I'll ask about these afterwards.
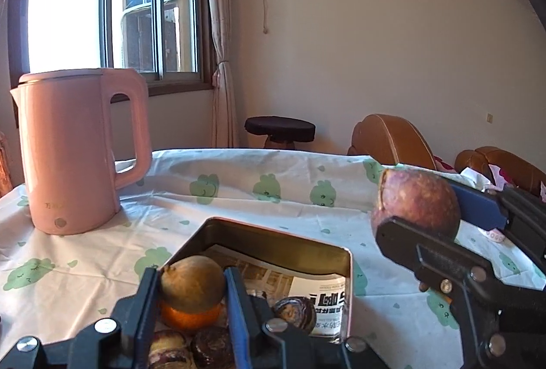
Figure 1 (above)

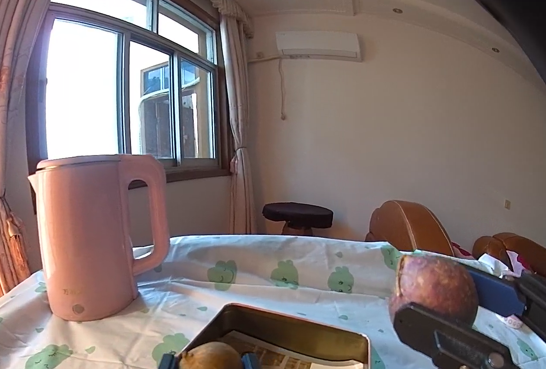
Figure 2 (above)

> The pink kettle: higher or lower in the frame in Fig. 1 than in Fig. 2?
higher
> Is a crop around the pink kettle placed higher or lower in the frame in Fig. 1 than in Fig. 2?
higher
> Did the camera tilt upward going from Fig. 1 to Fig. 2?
yes
